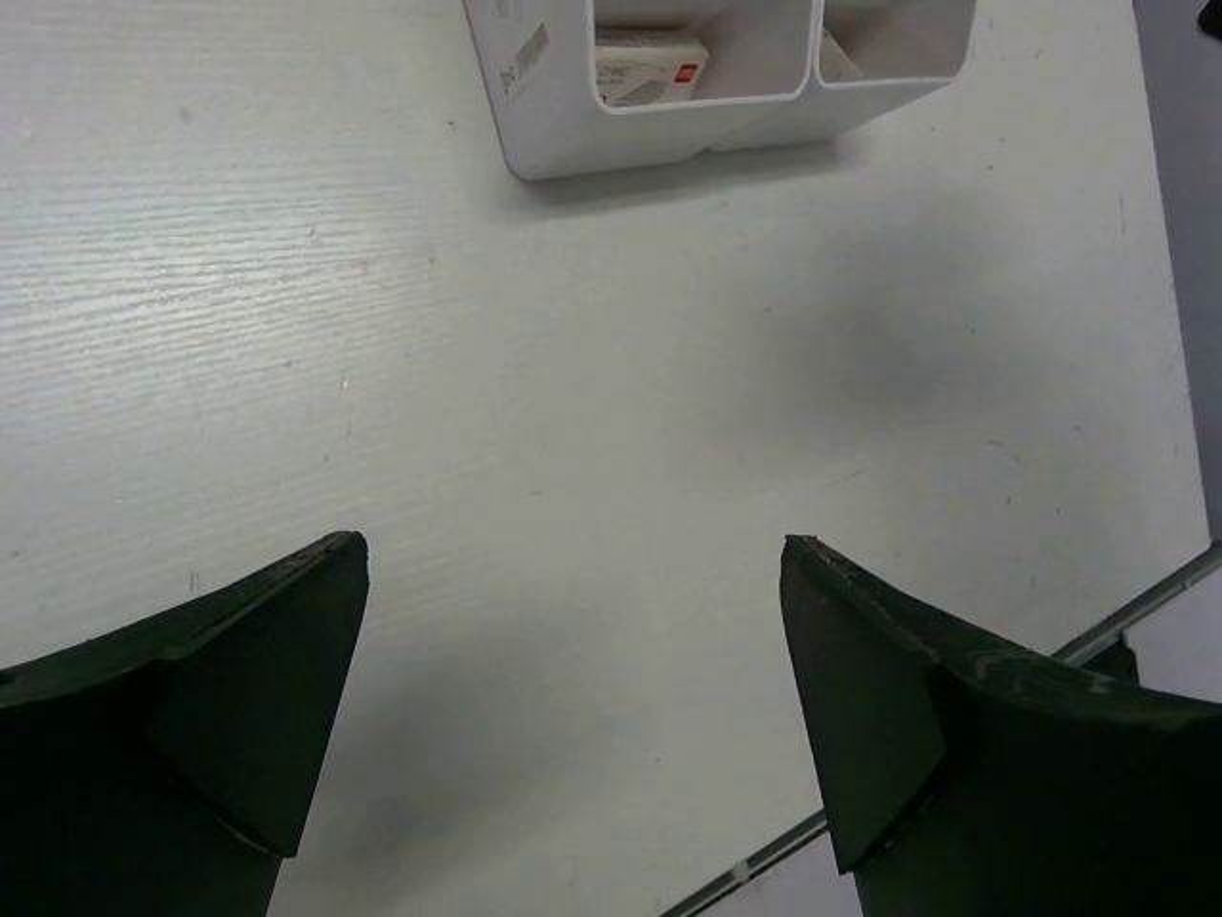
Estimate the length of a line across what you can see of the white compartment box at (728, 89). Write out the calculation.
True size ≈ 18.8 cm
Edge pixels: (487, 89), (934, 89)
Apparent size = 934 - 487 = 447 px
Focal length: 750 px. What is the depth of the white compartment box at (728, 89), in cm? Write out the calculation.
Depth = focal length × true size / apparent size = 750 × 18.8 / 447 = 31.5 cm
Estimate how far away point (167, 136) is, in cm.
23.9
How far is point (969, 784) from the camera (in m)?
0.074
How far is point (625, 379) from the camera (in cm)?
31.9
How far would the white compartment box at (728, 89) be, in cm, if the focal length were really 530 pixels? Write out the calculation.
Depth = focal length × true size / apparent size = 530 × 18.8 / 447 = 22.3 cm
